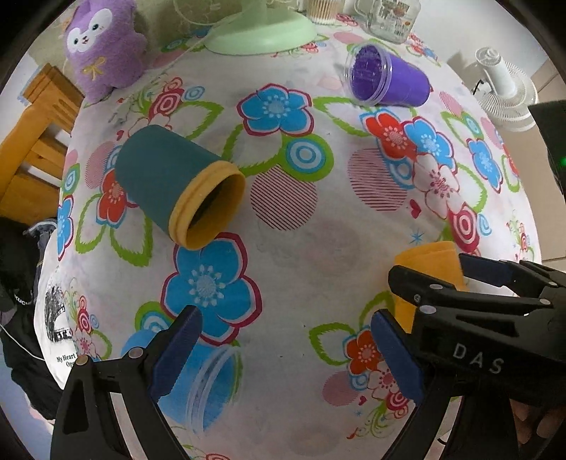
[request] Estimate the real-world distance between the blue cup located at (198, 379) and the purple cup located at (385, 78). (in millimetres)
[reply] 312 mm.
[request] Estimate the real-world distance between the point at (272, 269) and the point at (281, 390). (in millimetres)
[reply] 104 mm.
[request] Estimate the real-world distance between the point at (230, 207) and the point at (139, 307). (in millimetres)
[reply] 125 mm.
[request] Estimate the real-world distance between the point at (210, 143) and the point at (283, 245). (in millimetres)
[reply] 120 mm.
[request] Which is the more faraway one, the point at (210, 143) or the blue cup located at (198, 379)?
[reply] The point at (210, 143).
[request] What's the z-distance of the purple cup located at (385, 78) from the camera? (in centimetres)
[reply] 14 cm.
